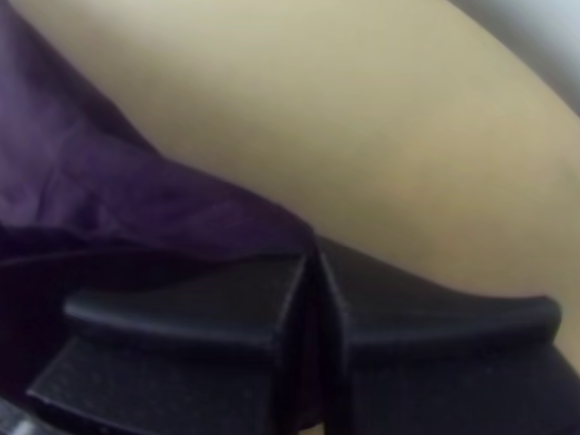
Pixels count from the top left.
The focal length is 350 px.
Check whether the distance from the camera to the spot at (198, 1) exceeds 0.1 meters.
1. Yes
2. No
1
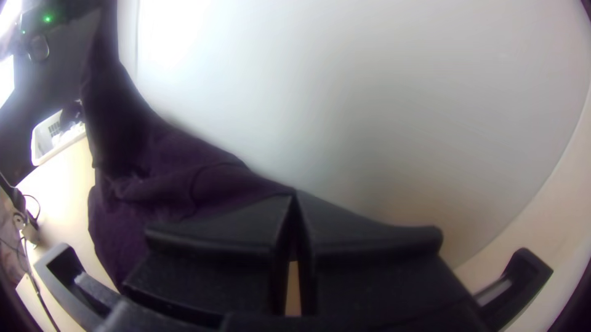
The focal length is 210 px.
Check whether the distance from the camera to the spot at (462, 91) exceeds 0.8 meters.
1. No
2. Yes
1
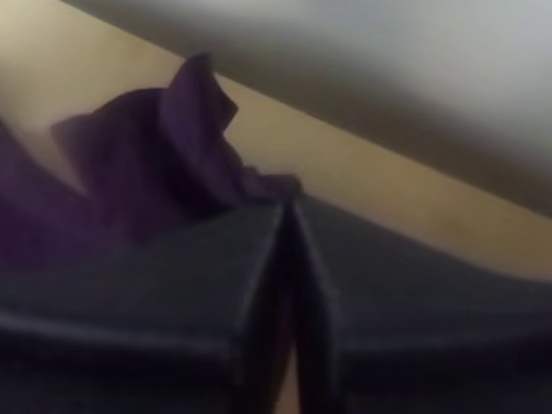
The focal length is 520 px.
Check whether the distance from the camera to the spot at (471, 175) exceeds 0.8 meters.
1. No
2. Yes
1
